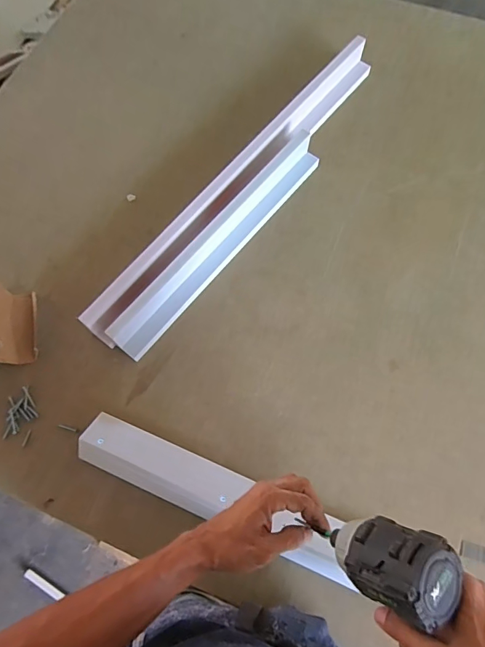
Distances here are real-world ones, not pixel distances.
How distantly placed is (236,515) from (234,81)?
799 millimetres

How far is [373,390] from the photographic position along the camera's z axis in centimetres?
65.0

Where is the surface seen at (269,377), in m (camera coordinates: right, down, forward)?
(0.043, 0.084, 0.659)

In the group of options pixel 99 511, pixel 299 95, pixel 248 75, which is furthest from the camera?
pixel 248 75

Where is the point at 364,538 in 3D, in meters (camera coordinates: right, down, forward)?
(0.108, 0.189, 0.373)

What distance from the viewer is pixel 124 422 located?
61.1 cm

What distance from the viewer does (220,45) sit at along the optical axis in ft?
2.893

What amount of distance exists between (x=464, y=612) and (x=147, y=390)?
47.4 cm

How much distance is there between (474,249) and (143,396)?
23.77 inches

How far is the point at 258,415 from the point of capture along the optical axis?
2.100 ft

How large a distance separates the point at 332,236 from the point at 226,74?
41.3 cm

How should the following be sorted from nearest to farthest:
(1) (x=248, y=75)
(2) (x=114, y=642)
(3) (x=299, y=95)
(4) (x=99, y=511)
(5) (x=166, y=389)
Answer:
(2) (x=114, y=642) → (4) (x=99, y=511) → (5) (x=166, y=389) → (3) (x=299, y=95) → (1) (x=248, y=75)

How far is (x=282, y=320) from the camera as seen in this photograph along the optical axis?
689 mm

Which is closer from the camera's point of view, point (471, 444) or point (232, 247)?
point (471, 444)

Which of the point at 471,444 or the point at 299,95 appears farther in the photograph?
the point at 299,95

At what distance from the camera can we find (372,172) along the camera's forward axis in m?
0.784

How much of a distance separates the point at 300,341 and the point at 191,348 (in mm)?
173

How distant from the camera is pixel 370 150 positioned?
31.46 inches

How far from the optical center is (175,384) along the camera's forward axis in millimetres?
661

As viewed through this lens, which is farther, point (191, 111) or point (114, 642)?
point (191, 111)

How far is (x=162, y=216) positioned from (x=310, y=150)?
0.987ft

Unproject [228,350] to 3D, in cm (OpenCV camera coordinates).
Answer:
(-2.3, 4.3, 67.4)

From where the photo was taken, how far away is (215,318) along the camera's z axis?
692 millimetres
